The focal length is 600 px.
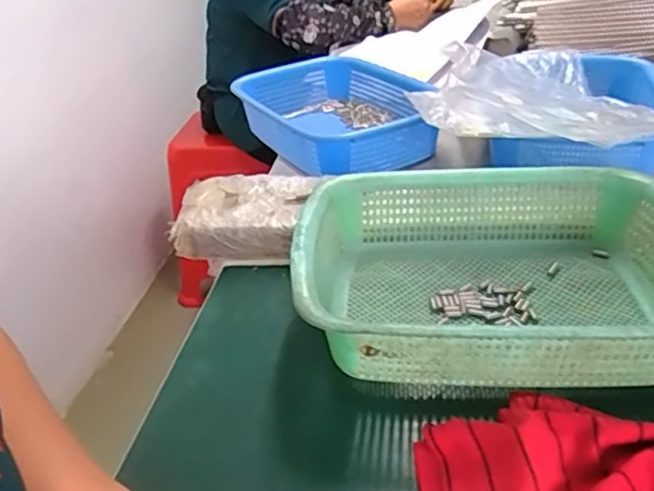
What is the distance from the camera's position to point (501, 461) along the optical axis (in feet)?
1.13

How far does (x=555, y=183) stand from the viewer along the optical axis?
53.1 cm

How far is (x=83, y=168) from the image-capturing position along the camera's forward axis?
1.75 metres

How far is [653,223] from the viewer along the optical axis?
48.9cm

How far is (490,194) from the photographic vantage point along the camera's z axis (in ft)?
1.76

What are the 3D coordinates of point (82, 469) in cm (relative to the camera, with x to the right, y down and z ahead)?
(-13.0, 11.9, 31.5)

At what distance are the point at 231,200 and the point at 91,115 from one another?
1.34 meters

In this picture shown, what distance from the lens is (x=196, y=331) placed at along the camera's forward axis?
0.50 m

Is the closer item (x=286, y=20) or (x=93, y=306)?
(x=286, y=20)

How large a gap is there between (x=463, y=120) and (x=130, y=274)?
1374 mm

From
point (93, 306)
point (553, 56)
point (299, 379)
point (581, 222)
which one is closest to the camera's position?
point (299, 379)

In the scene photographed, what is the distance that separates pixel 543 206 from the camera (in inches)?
21.13

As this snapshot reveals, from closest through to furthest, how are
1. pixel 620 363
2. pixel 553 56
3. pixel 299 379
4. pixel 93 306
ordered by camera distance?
pixel 620 363, pixel 299 379, pixel 553 56, pixel 93 306

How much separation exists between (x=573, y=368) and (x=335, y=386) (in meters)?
0.16

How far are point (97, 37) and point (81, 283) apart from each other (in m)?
0.72

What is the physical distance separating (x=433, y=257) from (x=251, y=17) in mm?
849

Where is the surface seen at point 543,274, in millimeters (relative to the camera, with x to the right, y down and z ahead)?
(184, 25, 515)

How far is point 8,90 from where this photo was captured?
1680 mm

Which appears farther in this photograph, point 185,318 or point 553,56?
point 185,318

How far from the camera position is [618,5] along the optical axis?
3.294 ft

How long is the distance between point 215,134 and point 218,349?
3.741 ft

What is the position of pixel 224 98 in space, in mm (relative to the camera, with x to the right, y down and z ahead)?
(-243, -348, 1403)

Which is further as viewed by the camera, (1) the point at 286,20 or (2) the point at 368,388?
(1) the point at 286,20
